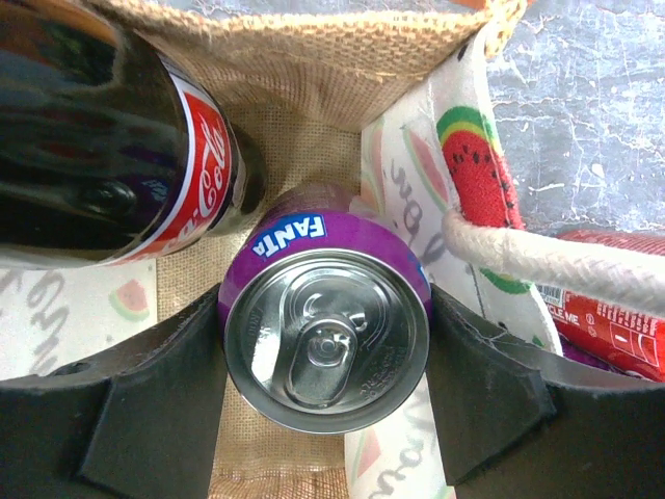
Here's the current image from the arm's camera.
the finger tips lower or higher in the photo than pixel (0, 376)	Higher
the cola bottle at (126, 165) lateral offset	Left by 4 cm
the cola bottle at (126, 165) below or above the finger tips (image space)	Above
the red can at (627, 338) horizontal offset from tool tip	Right by 12 cm
